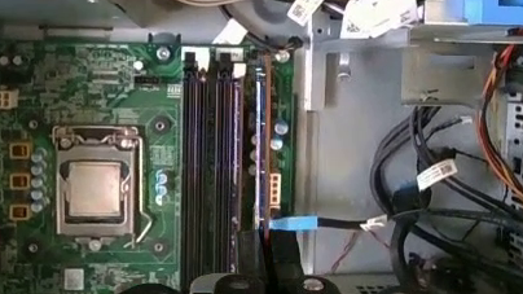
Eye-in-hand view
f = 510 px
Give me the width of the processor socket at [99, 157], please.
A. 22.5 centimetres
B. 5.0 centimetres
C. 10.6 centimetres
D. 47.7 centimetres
B
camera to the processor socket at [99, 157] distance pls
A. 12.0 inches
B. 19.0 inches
A
